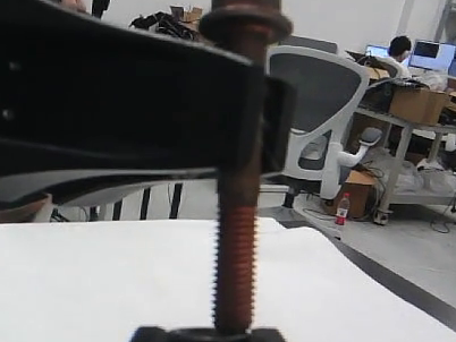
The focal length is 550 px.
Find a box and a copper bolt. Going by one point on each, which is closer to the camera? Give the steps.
Box: pixel (416, 105), depth: about 346.1 cm
Copper bolt: pixel (245, 23), depth: about 11.0 cm
Compare the depths: 11.0 < 346.1
Answer: copper bolt
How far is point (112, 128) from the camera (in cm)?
11.8
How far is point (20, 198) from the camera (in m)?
0.132
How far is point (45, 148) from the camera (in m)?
0.122
